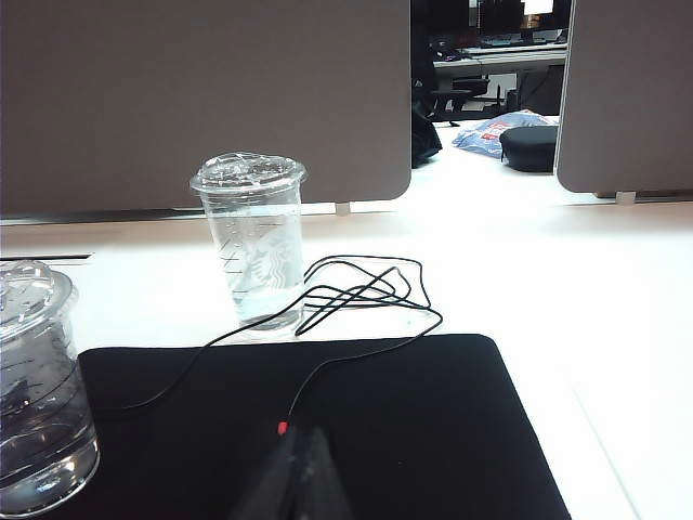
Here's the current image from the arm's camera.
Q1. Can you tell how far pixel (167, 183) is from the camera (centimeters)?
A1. Depth: 71.8 centimeters.

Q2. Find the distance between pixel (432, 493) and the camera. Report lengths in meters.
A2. Estimated at 0.280 meters.

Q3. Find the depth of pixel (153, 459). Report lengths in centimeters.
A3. 31.6 centimeters or so.

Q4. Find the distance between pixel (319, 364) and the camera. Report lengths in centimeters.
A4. The depth is 39.5 centimeters.

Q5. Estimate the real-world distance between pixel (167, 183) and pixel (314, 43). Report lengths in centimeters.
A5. 29.1 centimeters

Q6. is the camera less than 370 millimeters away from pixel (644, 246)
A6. no

